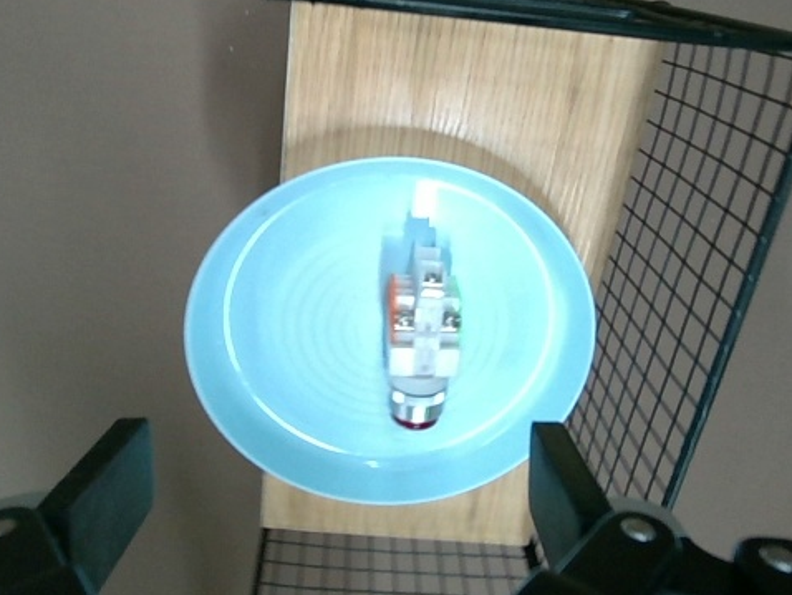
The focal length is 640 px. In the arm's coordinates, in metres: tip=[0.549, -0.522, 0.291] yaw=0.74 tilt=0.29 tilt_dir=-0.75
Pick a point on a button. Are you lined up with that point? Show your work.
Button: at (418, 327)
Where the gripper would land: (350, 242)
Gap right in the image ≈ 0.028 m
Gap up in the image ≈ -0.023 m
Image right, in the arm's axes = (cos(yaw), sin(yaw)) = (cos(0.74), sin(0.74)) = (0.738, 0.674)
Image up, in the arm's axes = (-sin(yaw), cos(yaw)) = (-0.674, 0.738)
Move = gap right · image right + gap up · image up = 0.028 · (0.738, 0.674) + (-0.023) · (-0.674, 0.738) = (0.036, 0.002) m
Target = tip + move = (0.549, -0.522) + (0.036, 0.002) = (0.585, -0.520) m
Length of the move = √(0.036² + 0.002²) = 0.036 m
Lined up (within 0.02 m)? 0.036 ≥ 0.02, so no
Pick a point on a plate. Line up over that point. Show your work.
Plate: at (292, 307)
Where the gripper would land: (350, 242)
Gap right in the image ≈ -0.029 m
Gap up in the image ≈ -0.035 m
Image right, in the arm's axes = (cos(yaw), sin(yaw)) = (cos(0.74), sin(0.74)) = (0.738, 0.674)
Image up, in the arm's axes = (-sin(yaw), cos(yaw)) = (-0.674, 0.738)
Move = gap right · image right + gap up · image up = -0.029 · (0.738, 0.674) + (-0.035) · (-0.674, 0.738) = (0.002, -0.045) m
Target = tip + move = (0.549, -0.522) + (0.002, -0.045) = (0.551, -0.567) m
Length of the move = √(0.002² + (-0.045)²) = 0.045 m
Lined up already (within 0.02 m)? 0.045 ≥ 0.02, so no
